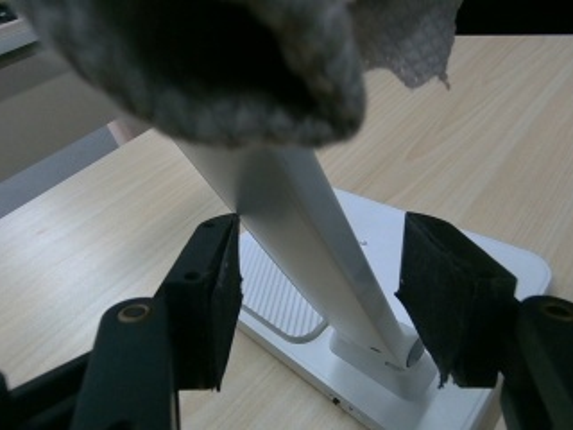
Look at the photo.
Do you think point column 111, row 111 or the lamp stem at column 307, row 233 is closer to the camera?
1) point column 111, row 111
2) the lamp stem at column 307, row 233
2)
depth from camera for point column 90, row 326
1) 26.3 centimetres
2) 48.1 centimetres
1)
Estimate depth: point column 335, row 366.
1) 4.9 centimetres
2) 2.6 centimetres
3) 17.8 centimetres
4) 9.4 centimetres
3)
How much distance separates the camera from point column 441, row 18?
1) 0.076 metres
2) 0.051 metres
1)
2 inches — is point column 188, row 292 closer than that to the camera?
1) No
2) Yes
1)
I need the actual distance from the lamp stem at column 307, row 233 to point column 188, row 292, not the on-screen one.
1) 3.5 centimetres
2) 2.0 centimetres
1)
